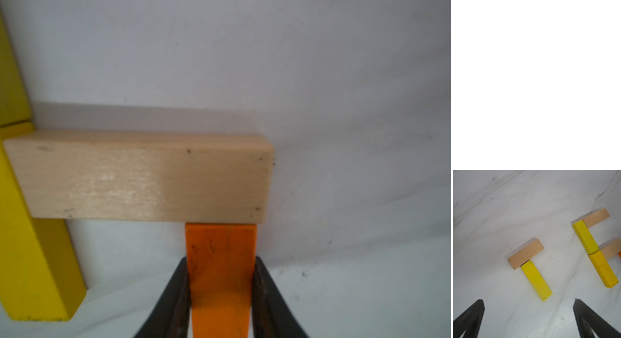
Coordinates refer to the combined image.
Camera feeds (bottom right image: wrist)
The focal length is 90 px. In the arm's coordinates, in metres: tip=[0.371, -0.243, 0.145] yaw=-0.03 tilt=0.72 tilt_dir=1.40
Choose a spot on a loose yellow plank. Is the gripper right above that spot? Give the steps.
Loose yellow plank: pixel (536, 280)
Where the gripper would land: (522, 288)
Error right in the picture ≈ 0.031 m
Error up in the picture ≈ 0.018 m
Picture right, in the arm's axes = (cos(yaw), sin(yaw)) = (cos(-0.03), sin(-0.03)) = (1.000, -0.030)
Picture up, in the arm's axes = (-sin(yaw), cos(yaw)) = (0.030, 1.000)
Move = error right × picture right + error up × picture up = 0.031 × (1.000, -0.030) + 0.018 × (0.030, 1.000) = (0.032, 0.017) m
Target = tip + move = (0.371, -0.243) + (0.032, 0.017) = (0.403, -0.226) m
Length of the move = √(0.032² + 0.017²) = 0.036 m
Lined up (within 0.02 m)? 0.036 ≥ 0.02, so no
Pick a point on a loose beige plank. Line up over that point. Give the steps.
Loose beige plank: pixel (525, 253)
Where the gripper would land: (522, 288)
Error right in the picture ≈ 0.005 m
Error up in the picture ≈ 0.076 m
Picture right, in the arm's axes = (cos(yaw), sin(yaw)) = (cos(-0.03), sin(-0.03)) = (1.000, -0.030)
Picture up, in the arm's axes = (-sin(yaw), cos(yaw)) = (0.030, 1.000)
Move = error right × picture right + error up × picture up = 0.005 × (1.000, -0.030) + 0.076 × (0.030, 1.000) = (0.007, 0.076) m
Target = tip + move = (0.371, -0.243) + (0.007, 0.076) = (0.378, -0.167) m
Length of the move = √(0.007² + 0.076²) = 0.076 m
Lined up to begin with (within 0.02 m)? 0.076 ≥ 0.02, so no
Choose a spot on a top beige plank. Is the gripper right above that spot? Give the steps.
Top beige plank: pixel (595, 217)
Where the gripper would land: (522, 288)
Error right in the picture ≈ 0.208 m
Error up in the picture ≈ 0.181 m
Picture right, in the arm's axes = (cos(yaw), sin(yaw)) = (cos(-0.03), sin(-0.03)) = (1.000, -0.030)
Picture up, in the arm's axes = (-sin(yaw), cos(yaw)) = (0.030, 1.000)
Move = error right × picture right + error up × picture up = 0.208 × (1.000, -0.030) + 0.181 × (0.030, 1.000) = (0.213, 0.175) m
Target = tip + move = (0.371, -0.243) + (0.213, 0.175) = (0.584, -0.068) m
Length of the move = √(0.213² + 0.175²) = 0.276 m
Lined up (within 0.02 m)? 0.276 ≥ 0.02, so no
